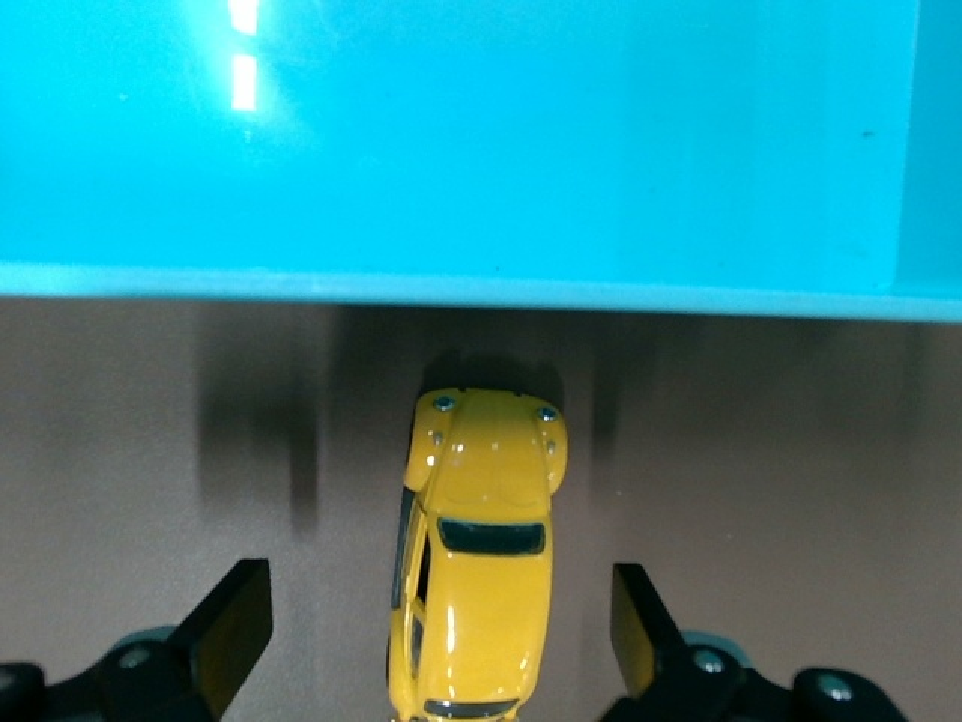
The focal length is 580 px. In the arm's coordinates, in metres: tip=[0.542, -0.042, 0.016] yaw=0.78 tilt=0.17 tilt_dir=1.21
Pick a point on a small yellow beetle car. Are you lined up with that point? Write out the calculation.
Small yellow beetle car: at (474, 564)
Spot straight below the gripper: (446, 575)
Error right in the image ~ 0.008 m
Error up in the image ~ 0.004 m
Image right, in the arm's axes = (cos(yaw), sin(yaw)) = (cos(0.78), sin(0.78)) = (0.711, 0.703)
Image up, in the arm's axes = (-sin(yaw), cos(yaw)) = (-0.703, 0.711)
Move = error right * image right + error up * image up = 0.008 * (0.711, 0.703) + 0.004 * (-0.703, 0.711) = (0.003, 0.008) m
Target = tip + move = (0.542, -0.042) + (0.003, 0.008) = (0.545, -0.034) m
Length of the move = sqrt(0.003**2 + 0.008**2) = 0.009 m
Lined up (within 0.02 m)? 0.009 < 0.02, so yes
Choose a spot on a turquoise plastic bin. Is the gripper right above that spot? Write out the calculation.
Turquoise plastic bin: at (453, 151)
Spot straight below the gripper: (446, 575)
Error right in the image ~ 0.007 m
Error up in the image ~ 0.125 m
Image right, in the arm's axes = (cos(yaw), sin(yaw)) = (cos(0.78), sin(0.78)) = (0.711, 0.703)
Image up, in the arm's axes = (-sin(yaw), cos(yaw)) = (-0.703, 0.711)
Move = error right * image right + error up * image up = 0.007 * (0.711, 0.703) + 0.125 * (-0.703, 0.711) = (-0.083, 0.094) m
Target = tip + move = (0.542, -0.042) + (-0.083, 0.094) = (0.459, 0.052) m
Length of the move = sqrt((-0.083)**2 + 0.094**2) = 0.125 m
Lined up (within 0.02 m)? 0.125 >= 0.02, so no
